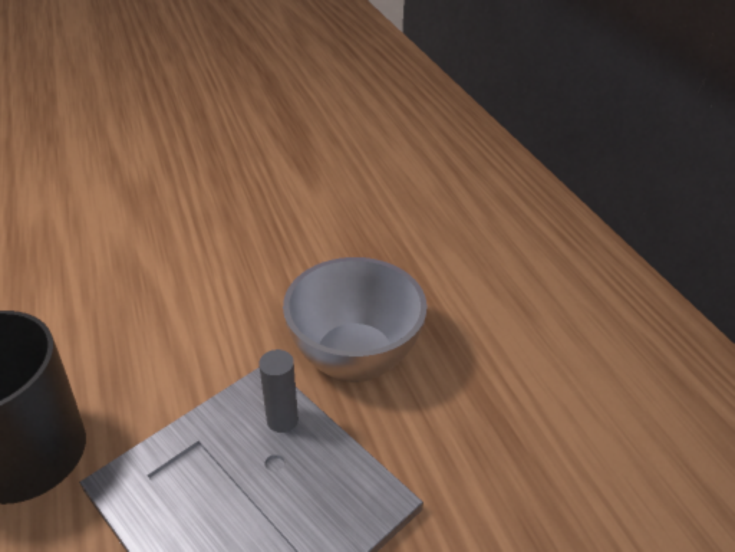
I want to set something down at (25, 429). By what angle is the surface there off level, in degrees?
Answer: 88
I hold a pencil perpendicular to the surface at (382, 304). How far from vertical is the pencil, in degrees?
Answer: 63
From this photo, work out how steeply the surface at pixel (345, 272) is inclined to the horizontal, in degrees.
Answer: 80
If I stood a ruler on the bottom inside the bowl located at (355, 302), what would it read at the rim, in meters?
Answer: 0.044
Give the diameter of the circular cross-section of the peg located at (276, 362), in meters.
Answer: 0.019
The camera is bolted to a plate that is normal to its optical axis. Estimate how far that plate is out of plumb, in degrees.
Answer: 41
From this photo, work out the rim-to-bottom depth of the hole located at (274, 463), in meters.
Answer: 0.004
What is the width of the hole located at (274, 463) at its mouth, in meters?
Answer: 0.011
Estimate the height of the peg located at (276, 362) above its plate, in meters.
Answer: 0.052
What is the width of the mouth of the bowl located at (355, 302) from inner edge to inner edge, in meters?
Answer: 0.084
